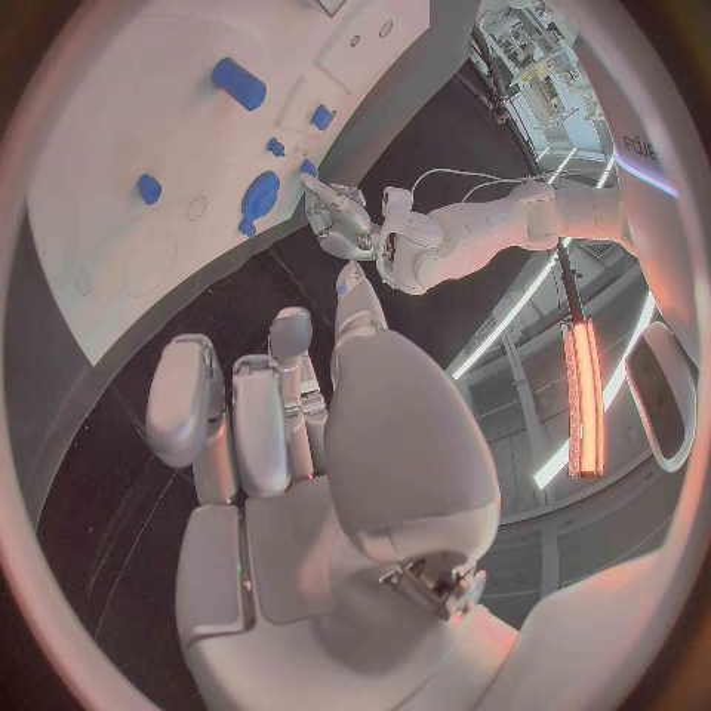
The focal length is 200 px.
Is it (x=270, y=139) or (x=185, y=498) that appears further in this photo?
(x=185, y=498)

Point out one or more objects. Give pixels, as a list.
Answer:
- board [119,193]

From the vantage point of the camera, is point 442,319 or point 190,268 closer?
point 190,268

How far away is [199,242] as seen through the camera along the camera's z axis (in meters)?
0.178

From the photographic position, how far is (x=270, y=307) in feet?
2.564

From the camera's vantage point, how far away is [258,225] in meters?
0.287

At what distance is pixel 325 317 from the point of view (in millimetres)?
911

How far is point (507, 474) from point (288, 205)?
322.5 centimetres

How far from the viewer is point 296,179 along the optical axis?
282 millimetres

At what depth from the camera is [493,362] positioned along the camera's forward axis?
2452mm

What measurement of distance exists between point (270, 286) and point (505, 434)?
3.170 m

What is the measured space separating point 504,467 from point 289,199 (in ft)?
10.595

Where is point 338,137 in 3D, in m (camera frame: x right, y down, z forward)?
(-0.018, -0.308, 0.270)

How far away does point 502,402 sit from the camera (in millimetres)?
2343

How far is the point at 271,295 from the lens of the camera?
782 mm

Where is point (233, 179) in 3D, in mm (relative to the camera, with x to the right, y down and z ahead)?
(-123, -150, 160)

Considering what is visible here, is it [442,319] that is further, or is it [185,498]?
[442,319]

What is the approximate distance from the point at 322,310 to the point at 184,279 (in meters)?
0.721
